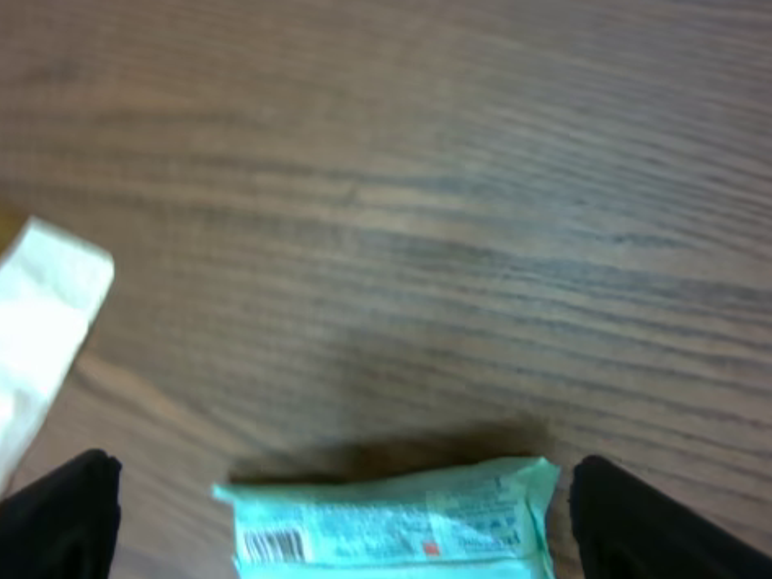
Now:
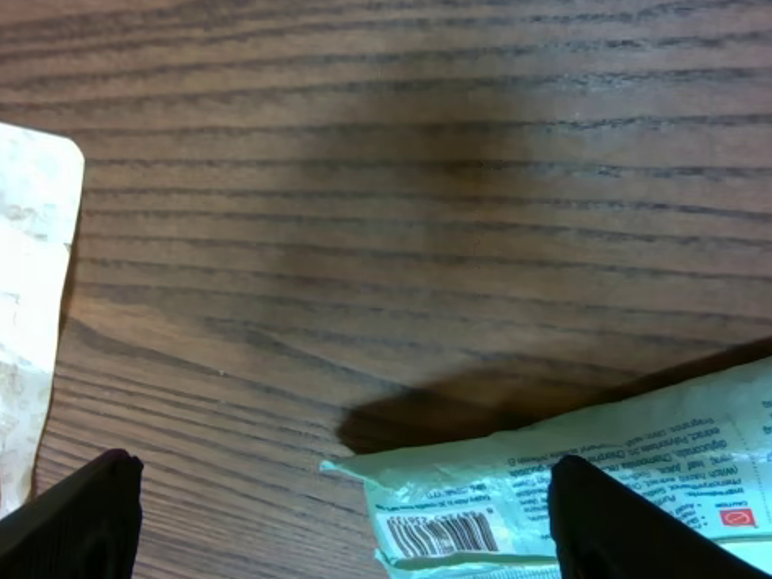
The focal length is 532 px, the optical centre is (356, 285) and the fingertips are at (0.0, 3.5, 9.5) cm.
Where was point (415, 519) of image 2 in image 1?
[260, 532]
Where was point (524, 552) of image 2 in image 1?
[319, 560]
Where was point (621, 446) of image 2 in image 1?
[379, 500]
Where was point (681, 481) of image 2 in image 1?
[403, 524]
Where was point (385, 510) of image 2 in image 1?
[244, 524]
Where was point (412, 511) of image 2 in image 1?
[259, 526]
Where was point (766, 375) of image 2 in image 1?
[459, 472]
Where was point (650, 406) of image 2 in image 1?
[400, 482]
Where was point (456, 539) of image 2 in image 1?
[281, 546]
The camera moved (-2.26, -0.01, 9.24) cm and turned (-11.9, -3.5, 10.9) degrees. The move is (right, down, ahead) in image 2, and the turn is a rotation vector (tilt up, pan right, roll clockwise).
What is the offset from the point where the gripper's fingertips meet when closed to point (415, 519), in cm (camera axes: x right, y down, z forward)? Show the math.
Same point in image 1: (260, 532)
Lens distortion: small
With the camera's turn undone = (260, 532) rotated by (11.9, 3.5, -10.9) degrees = (333, 417)
Disparity in y = 417 - 519 = -102 px
Pixels from centre = 417 - 285 = 132 px
Depth = (focal length × move down - pixels from centre × move ahead) / disparity = (532 × (-0.01) - 132 × 9.24) / (-102) = (-5.32 - 1219.68) / (-102) = -1225 / (-102) = 12.0 cm
Right of the camera = (x - centre x) × depth / focal length = (415 - 356) × 12.0 / 532 = 1.3 cm
Down from the camera = (y - centre y) × depth / focal length = (519 - 285) × 12.0 / 532 = 5.3 cm
Offset = (right, down, depth) - fingertips = (1.3, 5.3, 12.0) - (0.0, 3.5, 9.5) = (1.3, 1.8, 2.5) cm
Between the fingers? no
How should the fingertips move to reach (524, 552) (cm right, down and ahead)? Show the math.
Same point in image 1: (319, 560)
Lens distortion: small
With the camera's turn undone = (319, 560) rotated by (11.9, 3.5, -10.9) degrees = (392, 431)
Disparity in x = 392 - 524 = -132 px
Pixels from centre = 392 - 356 = 36 px
Depth = (focal length × move right - pixels from centre × move ahead) / disparity = (532 × (-2.26) - 36 × 9.24) / (-132) = (-1202.32 - 332.64) / (-132) = -1534.96 / (-132) = 11.6 cm
Right of the camera = (x - centre x) × depth / focal length = (524 - 356) × 11.6 / 532 = 3.7 cm
Down from the camera = (y - centre y) × depth / focal length = (552 - 285) × 11.6 / 532 = 5.8 cm
Offset = (right, down, depth) - fingertips = (3.7, 5.8, 11.6) - (0.0, 3.5, 9.5) = (3.7, 2.3, 2.1) cm
Between the fingers? no
